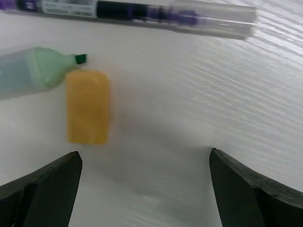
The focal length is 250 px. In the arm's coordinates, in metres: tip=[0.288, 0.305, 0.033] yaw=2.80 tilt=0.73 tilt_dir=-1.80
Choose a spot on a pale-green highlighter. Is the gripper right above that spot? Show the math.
Pale-green highlighter: pixel (12, 78)
Where the gripper would land: (145, 155)
Offset right in the picture ≈ -0.071 m
Offset up in the picture ≈ 0.047 m
Picture right, in the arm's axes = (cos(yaw), sin(yaw)) = (cos(2.80), sin(2.80)) = (-0.942, 0.335)
Picture up, in the arm's axes = (-sin(yaw), cos(yaw)) = (-0.335, -0.942)
Move = offset right × picture right + offset up × picture up = -0.071 × (-0.942, 0.335) + 0.047 × (-0.335, -0.942) = (0.051, -0.068) m
Goal = tip + move = (0.288, 0.305) + (0.051, -0.068) = (0.339, 0.237) m
Distance to move = √(0.051² + (-0.068)²) = 0.085 m
Lined up (within 0.02 m)? 0.085 ≥ 0.02, so no
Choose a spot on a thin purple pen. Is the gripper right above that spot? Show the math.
Thin purple pen: pixel (120, 12)
Where the gripper would land: (145, 155)
Offset right in the picture ≈ -0.010 m
Offset up in the picture ≈ 0.079 m
Picture right, in the arm's axes = (cos(yaw), sin(yaw)) = (cos(2.80), sin(2.80)) = (-0.942, 0.335)
Picture up, in the arm's axes = (-sin(yaw), cos(yaw)) = (-0.335, -0.942)
Move = offset right × picture right + offset up × picture up = -0.010 × (-0.942, 0.335) + 0.079 × (-0.335, -0.942) = (-0.017, -0.078) m
Goal = tip + move = (0.288, 0.305) + (-0.017, -0.078) = (0.271, 0.227) m
Distance to move = √((-0.017)² + (-0.078)²) = 0.080 m
Lined up (within 0.02 m)? 0.080 ≥ 0.02, so no
